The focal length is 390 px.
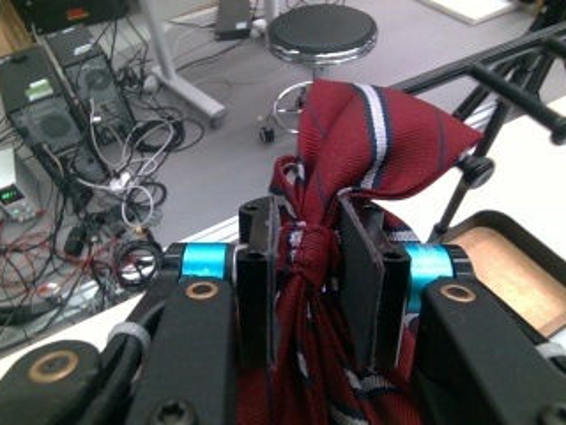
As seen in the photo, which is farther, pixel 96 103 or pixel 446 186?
pixel 96 103

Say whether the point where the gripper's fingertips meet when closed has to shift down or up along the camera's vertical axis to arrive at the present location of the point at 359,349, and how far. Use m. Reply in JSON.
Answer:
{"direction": "down", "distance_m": 0.022}

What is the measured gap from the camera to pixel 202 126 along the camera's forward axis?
1.541 m

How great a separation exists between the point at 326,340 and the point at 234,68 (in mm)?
1888

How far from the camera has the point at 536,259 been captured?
306mm

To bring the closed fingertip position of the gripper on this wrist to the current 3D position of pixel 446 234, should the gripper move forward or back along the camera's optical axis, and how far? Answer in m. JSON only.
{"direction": "forward", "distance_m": 0.198}

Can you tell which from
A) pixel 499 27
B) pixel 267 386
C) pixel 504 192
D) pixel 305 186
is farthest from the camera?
pixel 499 27

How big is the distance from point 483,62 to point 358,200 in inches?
4.59

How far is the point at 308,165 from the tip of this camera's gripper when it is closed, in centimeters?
2.4

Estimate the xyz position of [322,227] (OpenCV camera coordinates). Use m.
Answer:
(0.010, 0.004, 0.101)

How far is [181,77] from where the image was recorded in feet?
5.541

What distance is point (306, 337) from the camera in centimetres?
9.0

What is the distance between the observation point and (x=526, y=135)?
424 mm

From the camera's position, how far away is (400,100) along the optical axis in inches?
4.56

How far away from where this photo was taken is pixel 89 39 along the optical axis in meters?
1.348

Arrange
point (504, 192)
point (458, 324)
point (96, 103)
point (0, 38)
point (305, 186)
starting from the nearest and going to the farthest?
point (458, 324), point (305, 186), point (504, 192), point (96, 103), point (0, 38)

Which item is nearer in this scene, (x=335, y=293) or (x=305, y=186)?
(x=335, y=293)

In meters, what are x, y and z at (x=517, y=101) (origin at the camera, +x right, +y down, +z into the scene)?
(0.093, -0.044, 0.155)

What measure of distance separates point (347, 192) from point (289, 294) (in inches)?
1.32

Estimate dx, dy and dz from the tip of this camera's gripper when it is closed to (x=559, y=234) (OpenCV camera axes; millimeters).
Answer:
(232, 12, 222)

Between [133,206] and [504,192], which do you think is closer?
[504,192]

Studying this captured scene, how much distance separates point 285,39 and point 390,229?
1079mm

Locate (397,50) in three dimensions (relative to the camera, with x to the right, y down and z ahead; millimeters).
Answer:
(542, -771, 1839)

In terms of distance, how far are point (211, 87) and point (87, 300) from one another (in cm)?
106.8

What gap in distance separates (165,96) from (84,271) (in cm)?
90.2

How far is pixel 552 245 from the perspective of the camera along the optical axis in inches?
12.95

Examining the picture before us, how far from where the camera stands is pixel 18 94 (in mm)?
1108
